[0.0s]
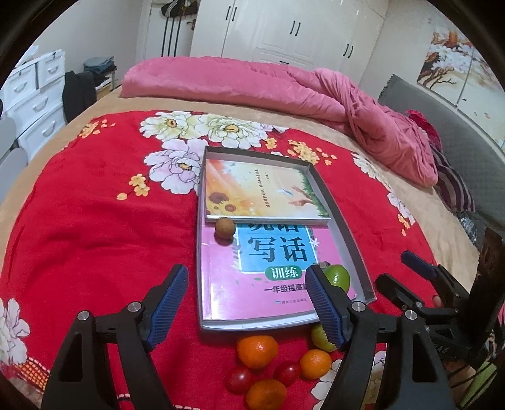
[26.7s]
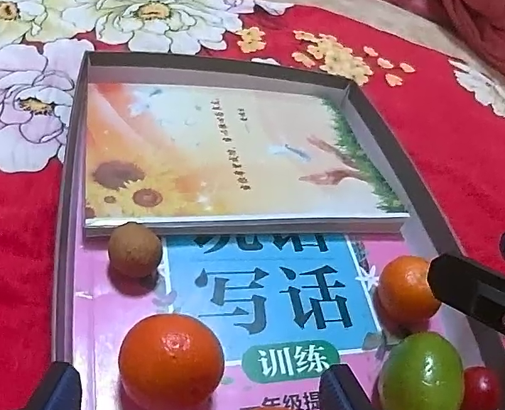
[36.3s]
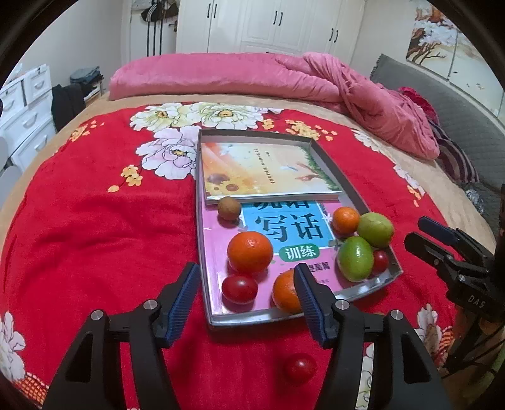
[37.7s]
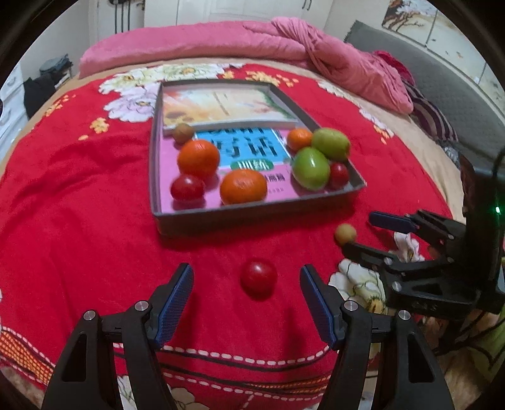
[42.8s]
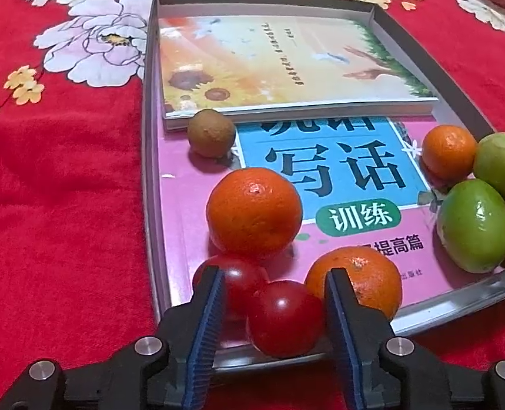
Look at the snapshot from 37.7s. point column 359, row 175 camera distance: 203 mm.
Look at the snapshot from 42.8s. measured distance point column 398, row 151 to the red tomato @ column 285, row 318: 157 mm.
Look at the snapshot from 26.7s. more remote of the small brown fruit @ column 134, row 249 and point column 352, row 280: Point column 352, row 280.
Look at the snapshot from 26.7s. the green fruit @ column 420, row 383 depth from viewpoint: 174 mm.
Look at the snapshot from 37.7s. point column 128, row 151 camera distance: 195 mm.
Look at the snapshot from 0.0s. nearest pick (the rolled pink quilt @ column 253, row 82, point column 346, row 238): Point column 346, row 238.
